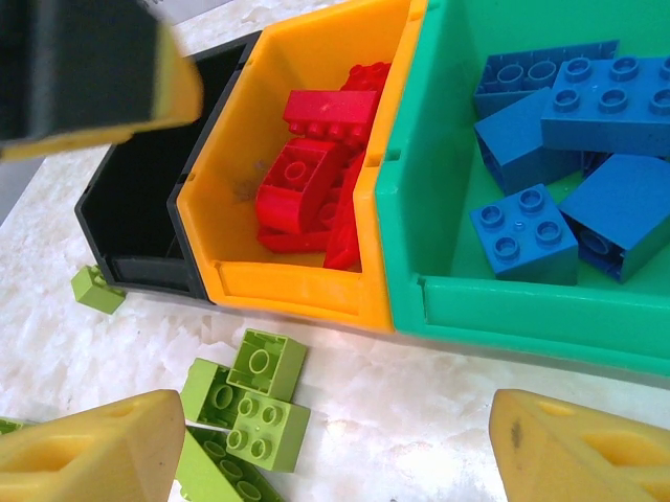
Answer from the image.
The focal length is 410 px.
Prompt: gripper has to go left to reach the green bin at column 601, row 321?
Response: no

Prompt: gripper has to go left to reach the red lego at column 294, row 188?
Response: yes

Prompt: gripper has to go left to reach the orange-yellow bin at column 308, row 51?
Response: yes

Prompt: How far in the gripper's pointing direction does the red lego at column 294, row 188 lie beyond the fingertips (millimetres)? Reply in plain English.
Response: Looks like 164 millimetres.

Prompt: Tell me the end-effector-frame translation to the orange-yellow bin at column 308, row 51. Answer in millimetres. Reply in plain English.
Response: Go 17 millimetres to the left, 76 millimetres up and 232 millimetres forward.

